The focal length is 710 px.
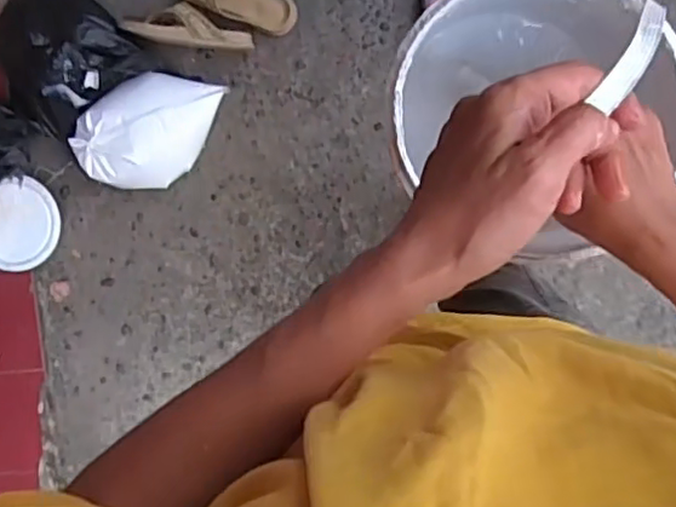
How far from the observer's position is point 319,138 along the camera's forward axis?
1.330m

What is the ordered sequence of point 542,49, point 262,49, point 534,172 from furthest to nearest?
point 262,49 → point 542,49 → point 534,172

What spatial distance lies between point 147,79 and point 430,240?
3.637ft

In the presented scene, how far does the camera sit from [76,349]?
142.8 centimetres

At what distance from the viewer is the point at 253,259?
4.520 feet

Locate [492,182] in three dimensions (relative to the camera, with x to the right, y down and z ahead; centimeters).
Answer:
(6.0, -2.9, 28.1)

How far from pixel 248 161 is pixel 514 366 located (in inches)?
42.91

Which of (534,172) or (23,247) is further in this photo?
(23,247)

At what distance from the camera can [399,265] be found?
29.5 centimetres

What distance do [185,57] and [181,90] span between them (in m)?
0.062

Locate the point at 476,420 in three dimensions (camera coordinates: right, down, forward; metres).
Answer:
(0.043, 0.052, 0.237)

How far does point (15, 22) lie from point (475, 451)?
131.9 centimetres

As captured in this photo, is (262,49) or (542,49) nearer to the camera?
(542,49)

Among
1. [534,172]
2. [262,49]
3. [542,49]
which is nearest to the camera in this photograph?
[534,172]

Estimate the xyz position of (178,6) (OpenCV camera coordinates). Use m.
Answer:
(-0.290, -0.449, 1.236)

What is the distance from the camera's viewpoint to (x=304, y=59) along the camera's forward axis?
4.285 feet

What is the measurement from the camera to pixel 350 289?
0.300 meters

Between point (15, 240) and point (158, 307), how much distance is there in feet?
1.013

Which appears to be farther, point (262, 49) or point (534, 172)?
point (262, 49)

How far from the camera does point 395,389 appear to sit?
30.0cm

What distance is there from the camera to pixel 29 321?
1.405 meters

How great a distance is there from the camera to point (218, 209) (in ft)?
4.479
